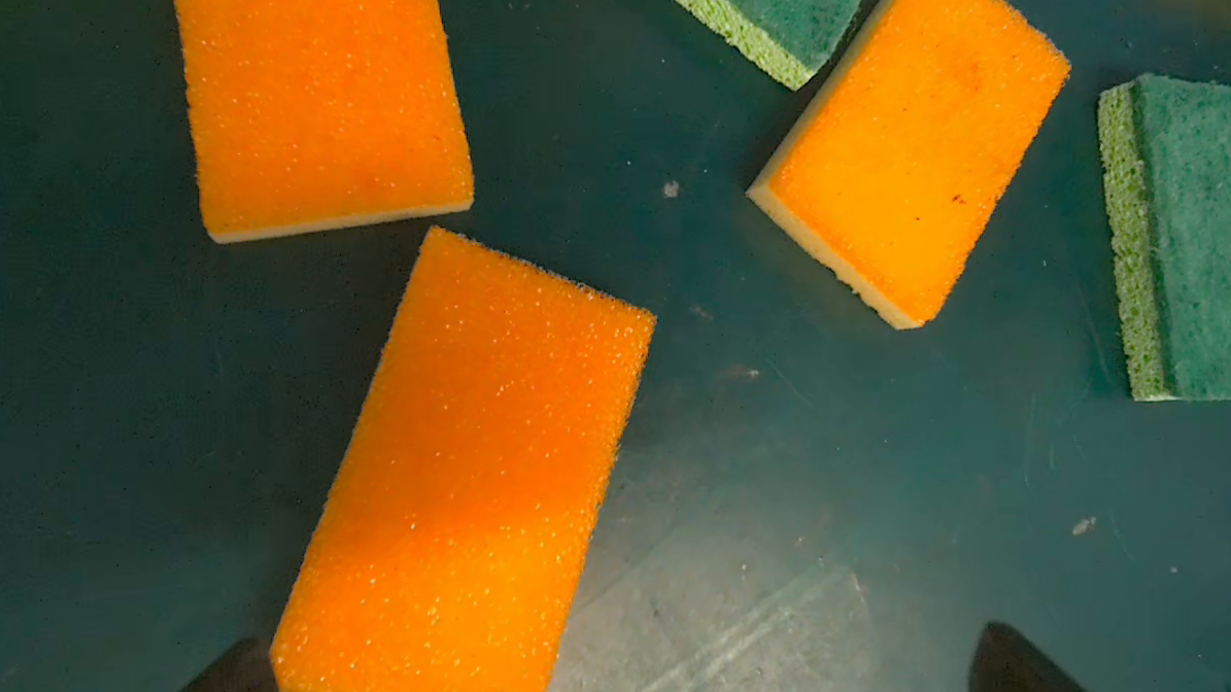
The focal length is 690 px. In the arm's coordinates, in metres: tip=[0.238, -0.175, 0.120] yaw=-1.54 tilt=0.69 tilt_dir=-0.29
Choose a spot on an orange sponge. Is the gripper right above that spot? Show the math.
Orange sponge: pixel (468, 493)
Spot straight below the gripper: (519, 545)
Offset right in the picture ≈ -0.015 m
Offset up in the picture ≈ 0.013 m
Picture right, in the arm's axes = (cos(yaw), sin(yaw)) = (cos(-1.54), sin(-1.54)) = (0.031, -1.000)
Picture up, in the arm's axes = (-sin(yaw), cos(yaw)) = (1.000, 0.031)
Move = offset right * picture right + offset up * picture up = -0.015 * (0.031, -1.000) + 0.013 * (1.000, 0.031) = (0.013, 0.015) m
Goal = tip + move = (0.238, -0.175) + (0.013, 0.015) = (0.251, -0.160) m
Distance to move = sqrt(0.013^2 + 0.015^2) = 0.01985 m
Lined up (within 0.02 m)? 0.01985 < 0.02, so yes
